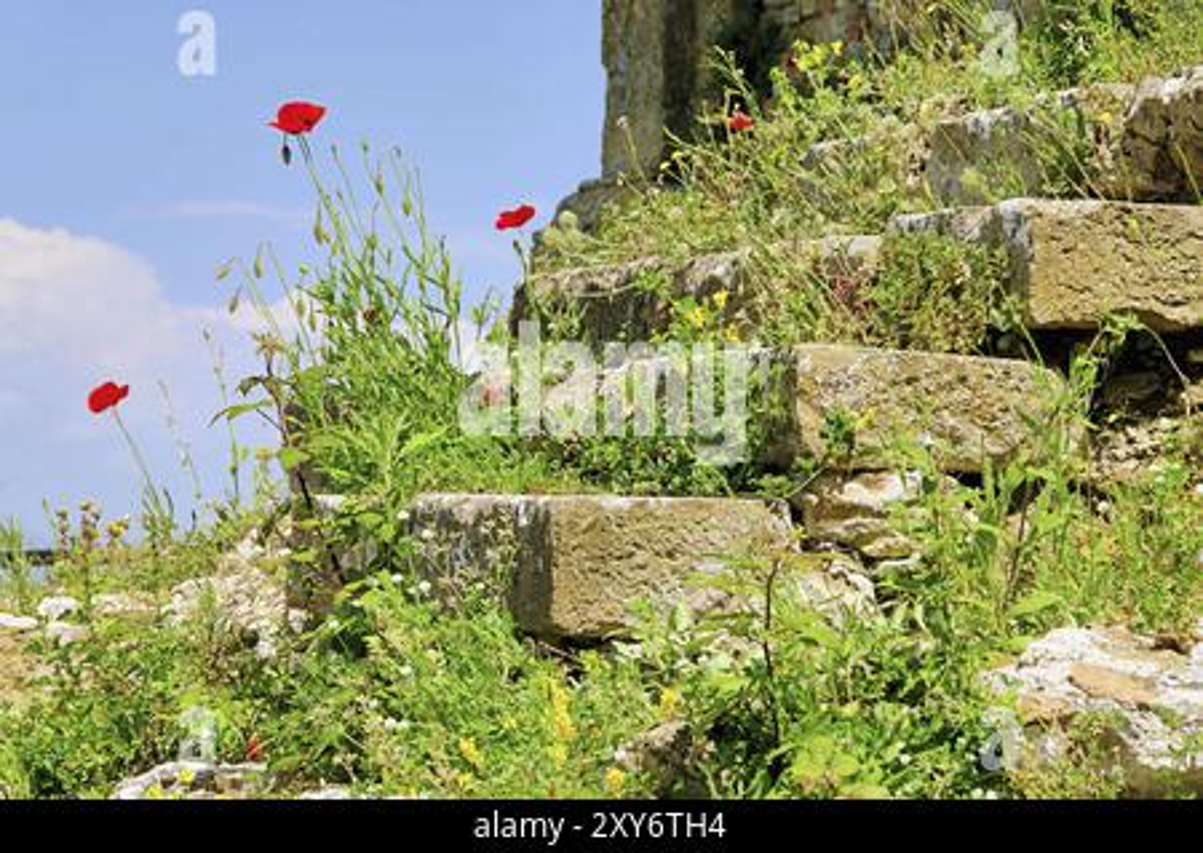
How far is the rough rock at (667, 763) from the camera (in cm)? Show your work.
Endpoints: (614, 757), (703, 757)
Real size: about 17.8 cm
Apparent size = 703 - 614 = 89 px
Focal length: about 1680 px
Depth = focal length * real size / apparent size = 1680 * 17.8 / 89 = 336.0 cm
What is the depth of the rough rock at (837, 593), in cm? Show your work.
Endpoints: (795, 587), (874, 587)
Real size: about 20.3 cm
Apparent size = 874 - 795 = 79 px
Depth = focal length * real size / apparent size = 1680 * 20.3 / 79 = 431.7 cm
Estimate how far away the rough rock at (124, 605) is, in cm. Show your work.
Endpoints: (91, 605), (155, 603)
Real size: about 25.6 cm
Apparent size = sqrt((155 - 91)^2 + (605 - 603)^2) = 64 px
Depth = focal length * real size / apparent size = 1680 * 25.6 / 64 = 672.0 cm
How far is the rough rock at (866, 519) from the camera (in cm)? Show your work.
Endpoints: (795, 500), (919, 499)
Real size: about 32.6 cm
Apparent size = sqrt((919 - 795)^2 + (500 - 499)^2) = 124 px
Depth = focal length * real size / apparent size = 1680 * 32.6 / 124 = 441.7 cm
